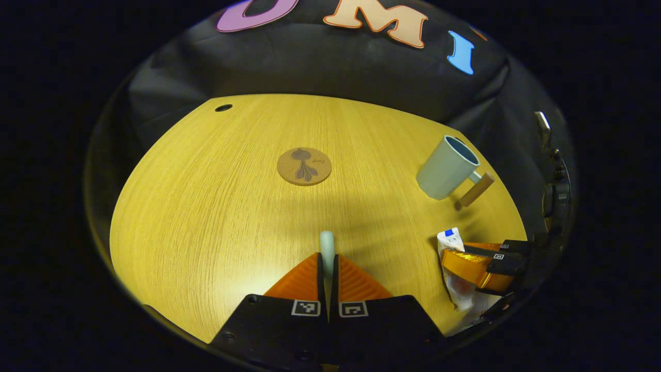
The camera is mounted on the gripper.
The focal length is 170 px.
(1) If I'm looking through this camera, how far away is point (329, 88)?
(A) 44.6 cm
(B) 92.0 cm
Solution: A
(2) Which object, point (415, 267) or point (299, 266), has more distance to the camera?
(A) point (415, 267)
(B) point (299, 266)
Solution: A
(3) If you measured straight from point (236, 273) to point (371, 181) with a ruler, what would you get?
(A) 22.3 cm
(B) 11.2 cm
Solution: A
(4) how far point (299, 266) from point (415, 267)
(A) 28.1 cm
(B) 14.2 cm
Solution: B
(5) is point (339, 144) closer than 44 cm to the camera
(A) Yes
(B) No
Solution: A
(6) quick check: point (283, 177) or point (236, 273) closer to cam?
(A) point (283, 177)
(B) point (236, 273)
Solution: B
